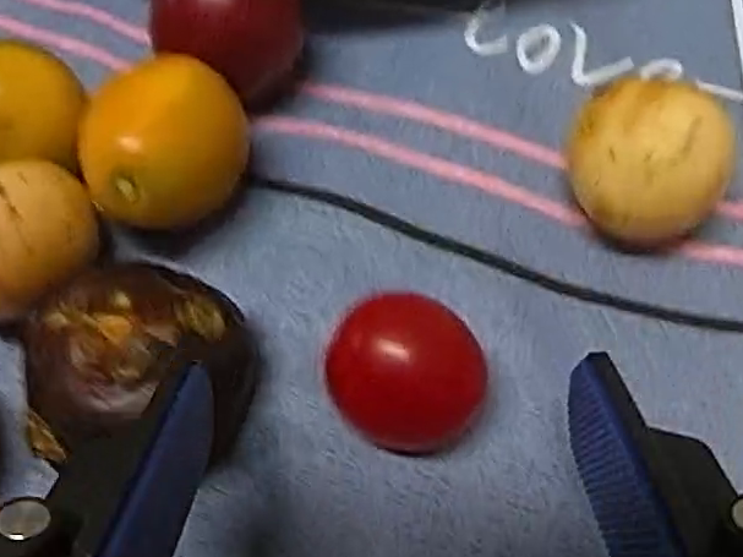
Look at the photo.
If the camera pans steadily, which direction, left or right, keeps the pale yellow fruit near x=650, y=158 in view the longest? -> Right
If you swept your eyes up from the bottom edge of the picture, which of the pale yellow fruit near x=650, y=158 or the dark brown mangosteen would you come to first? -> The dark brown mangosteen
Does the dark brown mangosteen sit sideways between the pale yellow fruit near x=650, y=158 and the image's right edge? -> No
If a robot asked for the item further right, in the camera's view, chose wrongly, which did it take, the red cherry tomato near x=405, y=371 or the dark brown mangosteen? -> The dark brown mangosteen
